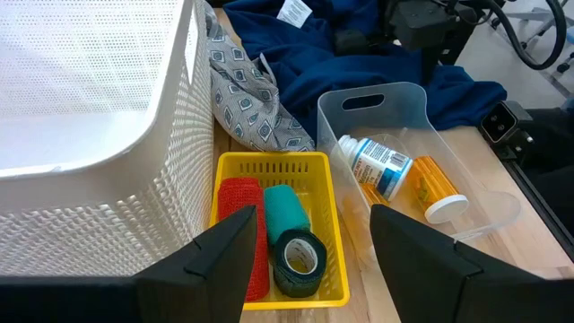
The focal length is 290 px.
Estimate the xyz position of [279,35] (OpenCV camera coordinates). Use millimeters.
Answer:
(-15, -195, 434)

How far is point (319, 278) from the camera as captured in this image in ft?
0.78

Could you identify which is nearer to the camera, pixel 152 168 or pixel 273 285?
pixel 152 168

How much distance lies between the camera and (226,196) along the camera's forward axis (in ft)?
0.86

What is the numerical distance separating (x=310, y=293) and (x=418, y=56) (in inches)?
13.88

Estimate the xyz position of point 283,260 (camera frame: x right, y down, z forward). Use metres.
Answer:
(-0.005, 0.080, 0.243)

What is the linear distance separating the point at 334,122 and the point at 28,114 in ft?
1.29

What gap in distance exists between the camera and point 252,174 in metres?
0.32

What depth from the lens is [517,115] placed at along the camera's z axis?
38.3 centimetres

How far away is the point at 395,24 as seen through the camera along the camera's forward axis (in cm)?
34.7

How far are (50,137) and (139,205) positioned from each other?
348 millimetres

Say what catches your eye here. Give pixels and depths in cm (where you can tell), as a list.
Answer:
- white labelled bottle [377,166]: 32.0 cm
- pink-red cylinder [259,261]
- orange pill bottle [437,187]: 32.1 cm
- dark green roll [298,257]: 25.8 cm
- teal roll [285,208]: 28.4 cm
- clear plastic tray [376,100]

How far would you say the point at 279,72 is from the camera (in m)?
0.38

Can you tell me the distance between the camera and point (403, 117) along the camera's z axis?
0.42 m

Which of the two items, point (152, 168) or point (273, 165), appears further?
point (273, 165)

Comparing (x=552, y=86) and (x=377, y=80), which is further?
(x=552, y=86)

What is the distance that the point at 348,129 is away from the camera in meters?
0.41

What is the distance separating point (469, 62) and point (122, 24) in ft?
8.82
